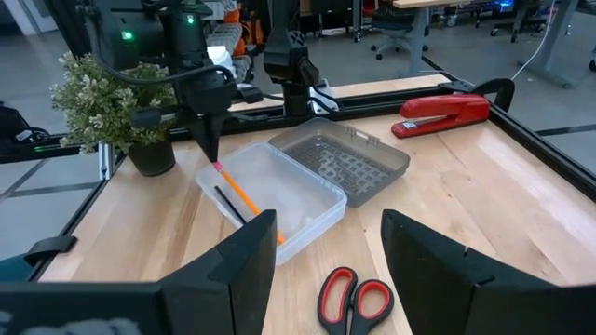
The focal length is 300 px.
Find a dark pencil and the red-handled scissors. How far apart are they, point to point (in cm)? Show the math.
Dark pencil: pixel (218, 190), depth ≈ 47.7 cm
Red-handled scissors: pixel (355, 301), depth ≈ 30.5 cm
Difference across the image ≈ 21.1 cm
Depth difference = 47.7 − 30.5 = 17.2 cm
Total distance = √(difference across the image² + depth difference²) = √(21.1² + 17.2²) = 27.2 cm
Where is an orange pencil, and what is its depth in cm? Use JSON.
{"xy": [218, 166], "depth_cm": 47.8}
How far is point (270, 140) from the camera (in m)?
0.554
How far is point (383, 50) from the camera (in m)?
3.460
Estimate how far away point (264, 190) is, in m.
0.468
